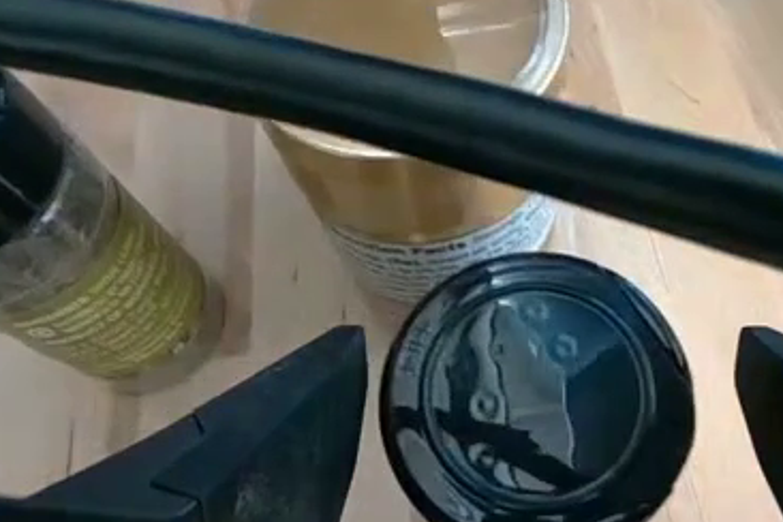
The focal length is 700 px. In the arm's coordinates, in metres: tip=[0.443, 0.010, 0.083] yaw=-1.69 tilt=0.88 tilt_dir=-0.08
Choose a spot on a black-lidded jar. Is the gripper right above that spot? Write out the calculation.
Black-lidded jar: pixel (538, 398)
Going straight down, the gripper lands at: (556, 355)
Gap right in the picture ≈ -0.003 m
Gap up in the picture ≈ -0.010 m
Picture right, in the arm's axes = (cos(yaw), sin(yaw)) = (cos(-1.69), sin(-1.69)) = (-0.119, -0.993)
Picture up, in the arm's axes = (-sin(yaw), cos(yaw)) = (0.993, -0.119)
Move = gap right × picture right + gap up × picture up = -0.003 × (-0.119, -0.993) + (-0.010) × (0.993, -0.119) = (-0.010, 0.004) m
Target = tip + move = (0.443, 0.010) + (-0.010, 0.004) = (0.433, 0.014) m
Distance to move = √((-0.010)² + 0.004²) = 0.011 m
Lined up (within 0.02 m)? 0.011 < 0.02, so yes
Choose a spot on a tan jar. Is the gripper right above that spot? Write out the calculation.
Tan jar: pixel (371, 7)
Going straight down, the gripper lands at: (556, 355)
Gap right in the picture ≈ -0.031 m
Gap up in the picture ≈ 0.059 m
Picture right, in the arm's axes = (cos(yaw), sin(yaw)) = (cos(-1.69), sin(-1.69)) = (-0.119, -0.993)
Picture up, in the arm's axes = (-sin(yaw), cos(yaw)) = (0.993, -0.119)
Move = gap right × picture right + gap up × picture up = -0.031 × (-0.119, -0.993) + 0.059 × (0.993, -0.119) = (0.062, 0.024) m
Target = tip + move = (0.443, 0.010) + (0.062, 0.024) = (0.505, 0.034) m
Distance to move = √(0.062² + 0.024²) = 0.066 m
Lined up (within 0.02 m)? 0.066 ≥ 0.02, so no
